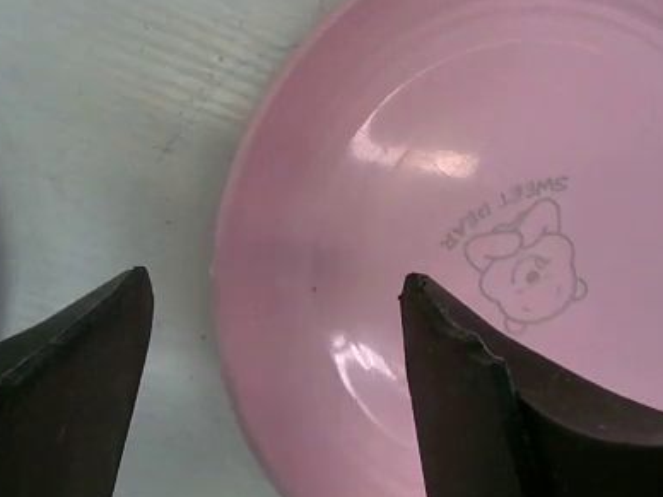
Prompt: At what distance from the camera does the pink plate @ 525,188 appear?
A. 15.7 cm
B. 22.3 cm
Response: B

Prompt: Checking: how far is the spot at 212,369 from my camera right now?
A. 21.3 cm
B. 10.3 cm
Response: A

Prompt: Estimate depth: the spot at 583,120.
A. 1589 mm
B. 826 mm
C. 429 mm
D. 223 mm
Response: D

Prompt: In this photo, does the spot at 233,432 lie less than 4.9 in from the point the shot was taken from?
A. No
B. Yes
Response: A

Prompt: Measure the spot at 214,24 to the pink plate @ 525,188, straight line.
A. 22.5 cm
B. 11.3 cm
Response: B

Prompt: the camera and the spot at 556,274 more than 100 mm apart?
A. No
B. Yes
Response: B

